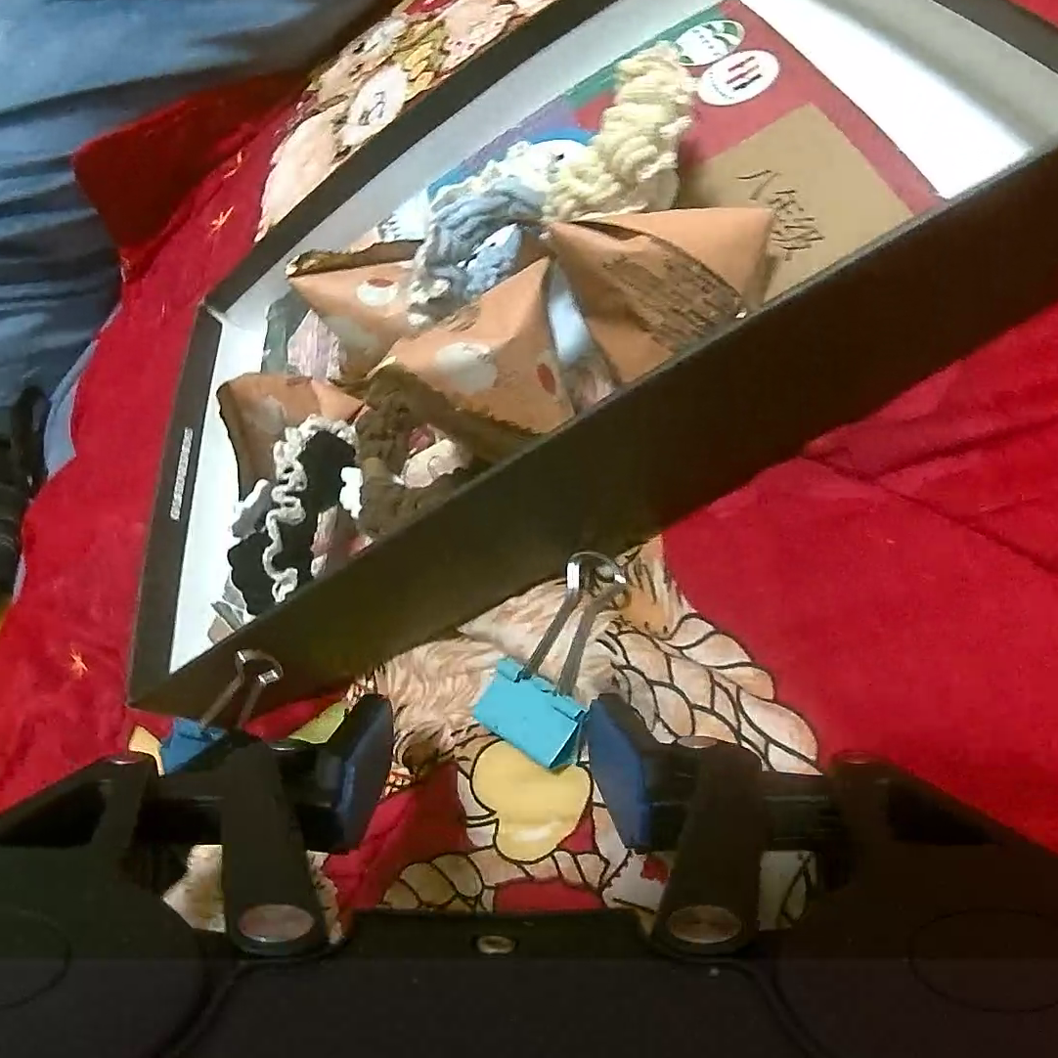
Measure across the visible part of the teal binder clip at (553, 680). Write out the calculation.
True size ~ 4.8 cm
Opposite edges: (517, 747), (616, 565)
Apparent size = sqrt((616 - 517)**2 + (747 - 565)**2) = 207 px
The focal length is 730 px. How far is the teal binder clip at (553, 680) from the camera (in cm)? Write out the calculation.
Depth = focal length * true size / apparent size = 730 * 4.8 / 207 = 16.9 cm
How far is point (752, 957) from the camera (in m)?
0.051
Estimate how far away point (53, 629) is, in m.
0.367
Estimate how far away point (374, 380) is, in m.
0.153
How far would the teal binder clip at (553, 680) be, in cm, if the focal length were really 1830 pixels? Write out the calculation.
Depth = focal length * true size / apparent size = 1830 * 4.8 / 207 = 42.4 cm
